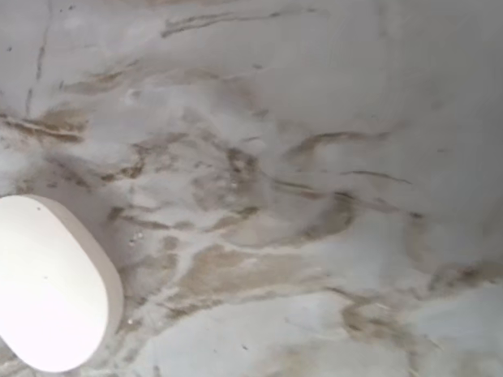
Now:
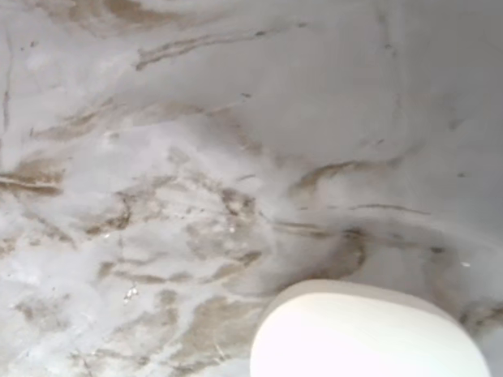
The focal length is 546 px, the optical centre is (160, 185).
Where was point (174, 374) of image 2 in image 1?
[169, 315]
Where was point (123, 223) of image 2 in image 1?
[136, 172]
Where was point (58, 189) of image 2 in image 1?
[79, 137]
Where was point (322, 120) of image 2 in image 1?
[323, 93]
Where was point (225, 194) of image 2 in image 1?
[231, 152]
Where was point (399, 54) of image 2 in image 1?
[394, 42]
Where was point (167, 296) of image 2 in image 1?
[170, 242]
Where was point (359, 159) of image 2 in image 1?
[353, 130]
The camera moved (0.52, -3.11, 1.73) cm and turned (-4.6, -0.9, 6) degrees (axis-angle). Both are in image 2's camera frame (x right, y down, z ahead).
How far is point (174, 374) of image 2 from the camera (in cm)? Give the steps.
In image 1: (169, 315)
Lens distortion: small, but non-square pixels can throw off triangulation
Depth ~ 17.8 cm
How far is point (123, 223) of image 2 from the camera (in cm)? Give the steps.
In image 1: (136, 172)
Lens distortion: small
With the camera's turn undone = (136, 172) rotated by (4.6, 0.9, -6) degrees = (141, 130)
Shift in y = 130 - 223 = -93 px
Pixels from centre = 130 - 185 = -55 px
Depth = (focal length * move down - pixels from centre * move ahead) / shift = (546 * (-3.11) - (-55) * 1.73) / (-93) = (-1698.06 - (-95.15)) / (-93) = -1602.91 / (-93) = 17.2 cm
